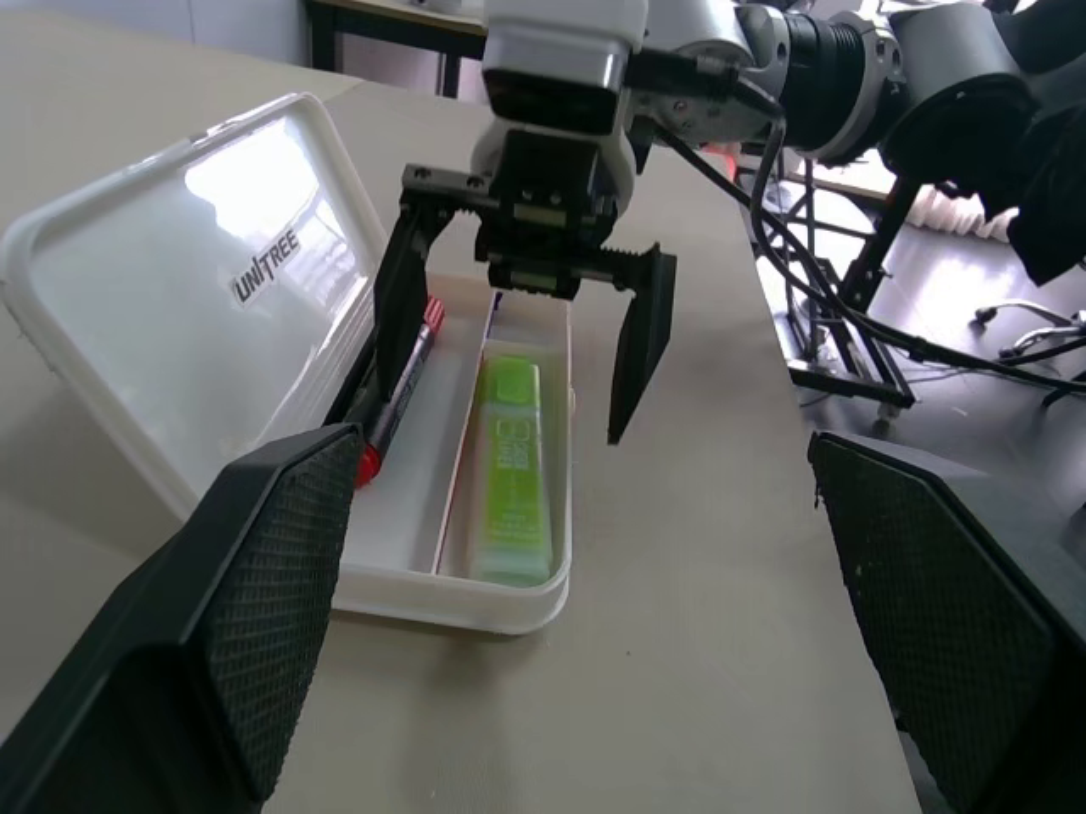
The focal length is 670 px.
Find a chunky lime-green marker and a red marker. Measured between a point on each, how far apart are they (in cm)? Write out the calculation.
Chunky lime-green marker: at (511, 507), depth ≈ 21.1 cm
Red marker: at (379, 431), depth ≈ 23.4 cm
Offset in the image plane ≈ 5.3 cm
Depth offset = 23.4 - 21.1 = 2.3 cm
Straight-line distance = √(offset in the image plane² + depth offset²) = √(5.3² + 2.3²) = 5.8 cm
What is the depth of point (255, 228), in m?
0.243
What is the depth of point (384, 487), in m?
0.222
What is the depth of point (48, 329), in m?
0.153
